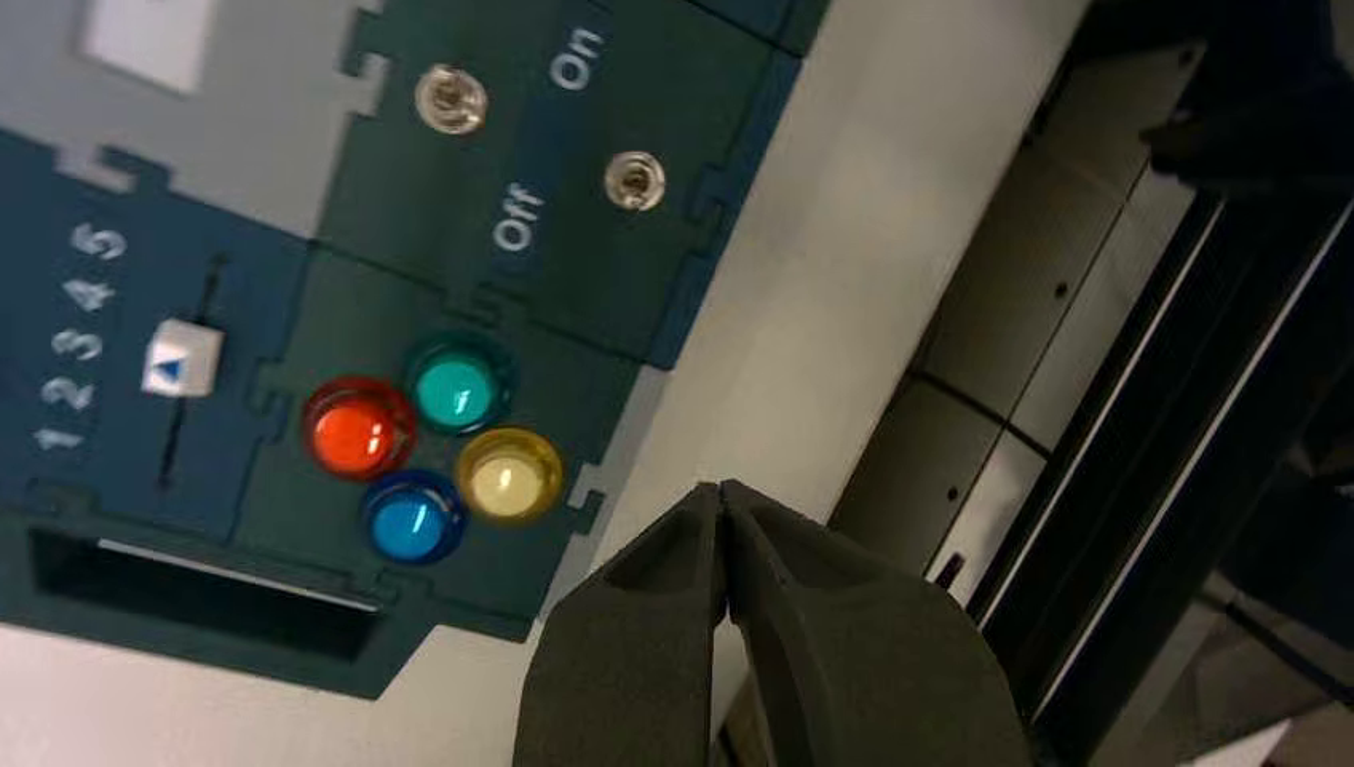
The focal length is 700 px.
Not the length, the width: how wide is the bottom switch at [634, 179]?
-> 1.8 cm
Where along the depth axis is the bottom switch at [634, 179], counting from the camera?
[A] 10.0 cm [B] 20.1 cm
-> [B]
